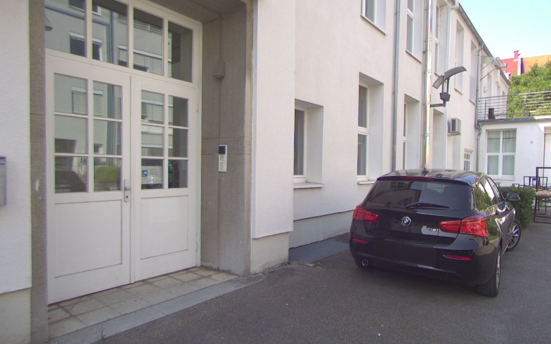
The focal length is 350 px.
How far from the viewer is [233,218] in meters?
4.44

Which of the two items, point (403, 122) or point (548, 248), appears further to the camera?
point (403, 122)

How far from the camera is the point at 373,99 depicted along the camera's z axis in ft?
29.1

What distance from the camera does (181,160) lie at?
485 cm

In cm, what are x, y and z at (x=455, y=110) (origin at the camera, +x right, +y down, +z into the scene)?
(780, -256, 1476)

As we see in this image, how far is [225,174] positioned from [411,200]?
89.7 inches

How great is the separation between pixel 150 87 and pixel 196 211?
1669 millimetres

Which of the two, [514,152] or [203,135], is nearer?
[203,135]

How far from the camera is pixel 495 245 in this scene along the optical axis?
20.7 ft

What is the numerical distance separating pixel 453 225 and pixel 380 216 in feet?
2.52

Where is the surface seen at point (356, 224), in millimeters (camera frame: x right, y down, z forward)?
(1024, 641, 4330)

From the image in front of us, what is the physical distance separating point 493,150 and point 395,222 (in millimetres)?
16543

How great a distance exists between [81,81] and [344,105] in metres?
5.01

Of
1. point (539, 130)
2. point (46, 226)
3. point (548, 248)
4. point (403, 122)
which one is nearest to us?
point (46, 226)

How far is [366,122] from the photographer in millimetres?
8954

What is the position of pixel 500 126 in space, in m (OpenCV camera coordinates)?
(11.31, -2.18, 17.08)

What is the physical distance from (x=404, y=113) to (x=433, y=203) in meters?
7.96

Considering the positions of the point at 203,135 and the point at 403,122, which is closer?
the point at 203,135

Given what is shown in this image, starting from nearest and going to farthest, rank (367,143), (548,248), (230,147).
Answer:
(230,147) < (548,248) < (367,143)

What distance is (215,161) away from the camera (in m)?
4.57

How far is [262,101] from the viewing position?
450cm

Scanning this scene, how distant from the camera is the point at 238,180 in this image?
4389 millimetres

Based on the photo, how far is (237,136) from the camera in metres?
4.41
